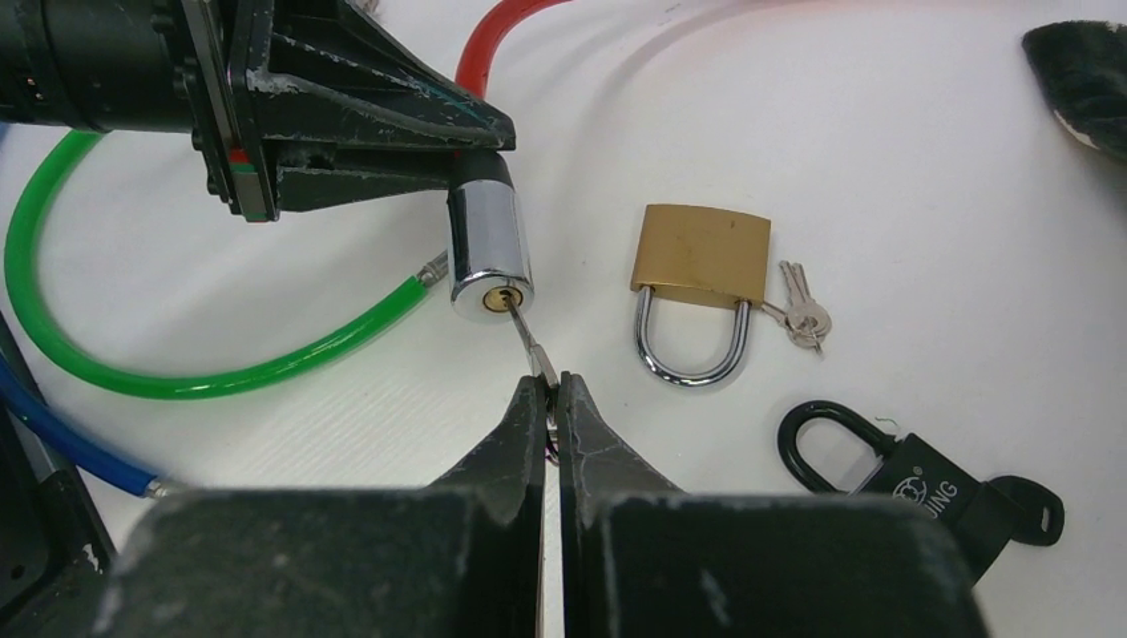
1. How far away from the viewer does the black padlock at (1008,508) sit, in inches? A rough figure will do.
I'd estimate 9 in.
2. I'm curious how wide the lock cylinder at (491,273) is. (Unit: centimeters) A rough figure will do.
2 cm
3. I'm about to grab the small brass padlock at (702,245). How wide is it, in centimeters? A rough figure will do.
I'd say 6 cm.
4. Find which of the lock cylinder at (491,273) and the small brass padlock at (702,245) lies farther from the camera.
The small brass padlock is deeper.
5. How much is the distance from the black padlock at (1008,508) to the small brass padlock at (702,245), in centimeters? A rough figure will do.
About 17 cm.
